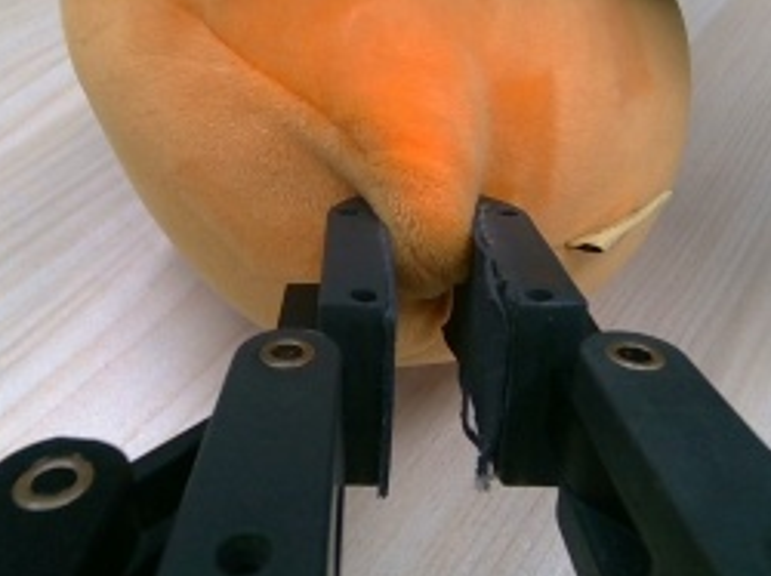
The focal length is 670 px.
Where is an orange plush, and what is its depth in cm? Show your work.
Position in the image: (346, 38)
Opposite edges: (65, 26), (666, 189)
Size in the image = sqrt((666 - 65)**2 + (189 - 26)**2) = 623 px
Actual size ~ 11.5 cm
Distance from the camera = focal length * actual size / size in the image = 670 * 11.5 / 623 = 12.4 cm
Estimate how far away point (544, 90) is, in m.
0.12
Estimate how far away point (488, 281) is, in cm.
8.5
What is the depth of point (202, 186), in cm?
10.8
